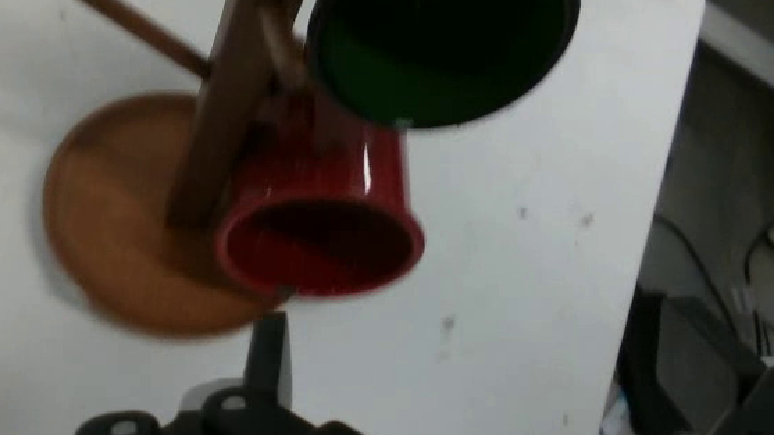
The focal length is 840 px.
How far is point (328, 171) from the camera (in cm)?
36.6
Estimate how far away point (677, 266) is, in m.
1.294
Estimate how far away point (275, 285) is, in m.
0.429
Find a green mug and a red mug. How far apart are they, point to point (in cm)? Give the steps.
Green mug: at (448, 9), depth ≈ 33.3 cm
Red mug: at (318, 223), depth ≈ 45.1 cm
Difference in the image plane ≈ 9.9 cm
Depth difference = 45.1 - 33.3 = 11.8 cm
Distance = √(difference in the image plane² + depth difference²) = √(9.9² + 11.8²) = 15.4 cm
